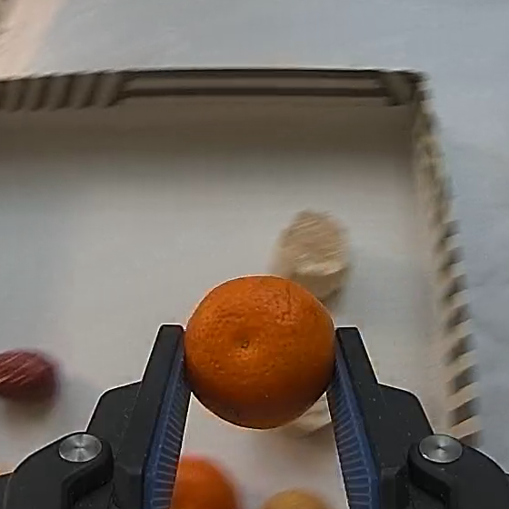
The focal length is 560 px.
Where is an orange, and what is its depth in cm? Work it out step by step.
Position in the image: (260, 334)
Endpoints: (259, 275), (259, 428)
Size in pixels = 428 − 275 = 153 px
Actual size ≈ 3.1 cm
Depth = focal length × actual size ÷ size in pixels = 560 × 3.1 ÷ 153 = 11.3 cm
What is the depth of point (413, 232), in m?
0.22
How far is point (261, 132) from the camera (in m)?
0.24
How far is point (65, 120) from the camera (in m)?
0.24
